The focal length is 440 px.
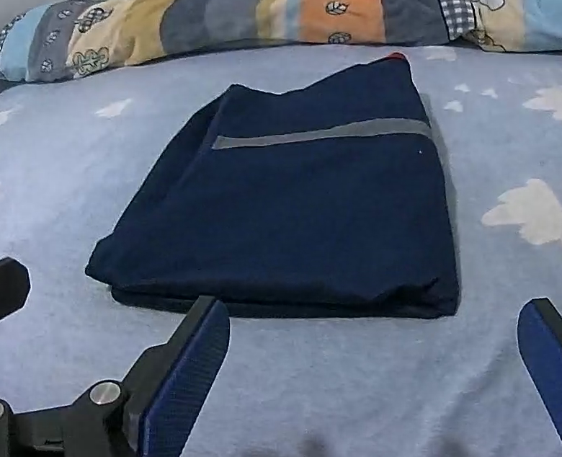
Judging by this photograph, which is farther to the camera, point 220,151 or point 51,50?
point 51,50

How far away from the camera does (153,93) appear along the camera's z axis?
2.406 ft

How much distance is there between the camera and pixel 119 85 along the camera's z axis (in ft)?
2.65

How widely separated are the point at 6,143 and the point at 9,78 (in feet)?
1.43

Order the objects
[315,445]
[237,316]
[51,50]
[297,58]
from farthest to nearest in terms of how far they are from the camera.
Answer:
[51,50], [297,58], [237,316], [315,445]

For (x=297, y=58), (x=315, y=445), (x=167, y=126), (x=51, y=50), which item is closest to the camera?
(x=315, y=445)

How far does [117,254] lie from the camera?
12.83 inches

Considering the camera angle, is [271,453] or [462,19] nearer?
[271,453]

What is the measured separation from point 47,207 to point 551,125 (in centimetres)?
60.3

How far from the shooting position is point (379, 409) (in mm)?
246

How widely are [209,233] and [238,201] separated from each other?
40mm

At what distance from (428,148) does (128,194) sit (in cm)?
31.2

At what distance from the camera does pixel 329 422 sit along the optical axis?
0.813 ft

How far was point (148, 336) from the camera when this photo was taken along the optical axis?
0.31 m

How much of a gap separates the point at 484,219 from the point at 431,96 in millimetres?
285

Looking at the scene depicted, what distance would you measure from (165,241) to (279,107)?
20.9cm

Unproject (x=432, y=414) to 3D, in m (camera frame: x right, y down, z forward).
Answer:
(0.085, 0.114, 0.237)

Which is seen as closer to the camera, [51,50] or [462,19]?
[462,19]

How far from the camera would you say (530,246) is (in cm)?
30.3

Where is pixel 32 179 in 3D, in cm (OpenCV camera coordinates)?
(-34.7, -5.5, 53.8)

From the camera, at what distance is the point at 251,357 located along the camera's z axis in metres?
0.28

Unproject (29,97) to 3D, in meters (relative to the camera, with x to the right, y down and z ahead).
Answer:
(-0.612, -0.280, 0.893)

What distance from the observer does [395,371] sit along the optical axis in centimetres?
26.0
